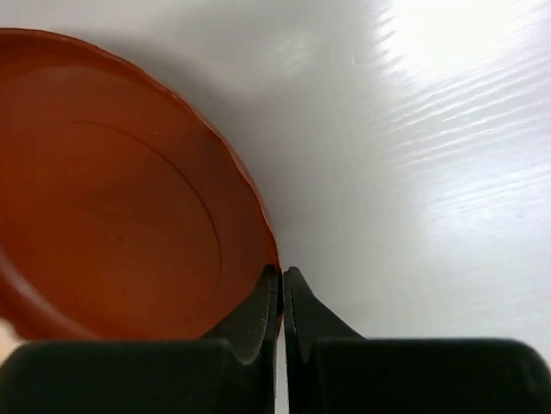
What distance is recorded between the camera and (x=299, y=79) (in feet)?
0.470

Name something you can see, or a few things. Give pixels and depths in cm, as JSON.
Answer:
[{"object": "dark red plate", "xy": [99, 205], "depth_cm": 17.5}]

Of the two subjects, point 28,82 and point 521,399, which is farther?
point 28,82

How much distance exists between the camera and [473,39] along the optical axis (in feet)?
0.425

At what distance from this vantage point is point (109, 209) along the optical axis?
17.5cm

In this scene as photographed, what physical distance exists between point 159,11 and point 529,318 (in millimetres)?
205

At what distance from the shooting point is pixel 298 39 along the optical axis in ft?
0.453

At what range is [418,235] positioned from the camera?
0.528 feet

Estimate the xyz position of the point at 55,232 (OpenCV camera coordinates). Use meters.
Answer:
(-0.108, 0.013, 0.187)

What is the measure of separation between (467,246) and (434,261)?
15 millimetres

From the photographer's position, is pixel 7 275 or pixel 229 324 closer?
pixel 229 324

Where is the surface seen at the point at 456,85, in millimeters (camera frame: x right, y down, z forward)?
(66, -44, 136)

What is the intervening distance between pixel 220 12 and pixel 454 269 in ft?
0.467

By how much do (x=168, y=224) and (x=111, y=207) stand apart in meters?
0.028

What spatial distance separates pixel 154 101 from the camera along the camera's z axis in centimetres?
14.9

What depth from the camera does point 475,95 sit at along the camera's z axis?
13.6cm

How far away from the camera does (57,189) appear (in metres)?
0.176

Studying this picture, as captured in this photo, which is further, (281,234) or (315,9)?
(281,234)
